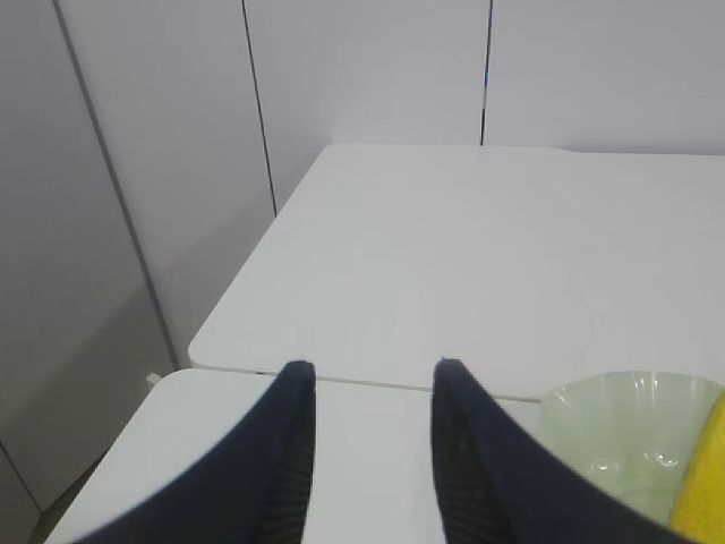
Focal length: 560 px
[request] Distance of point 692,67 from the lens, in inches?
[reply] 32.8
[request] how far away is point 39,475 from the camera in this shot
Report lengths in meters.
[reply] 1.062
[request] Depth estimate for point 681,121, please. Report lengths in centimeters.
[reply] 87.8
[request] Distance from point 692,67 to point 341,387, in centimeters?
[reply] 72.6
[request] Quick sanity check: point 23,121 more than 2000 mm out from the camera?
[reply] no
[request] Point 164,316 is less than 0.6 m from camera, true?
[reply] no
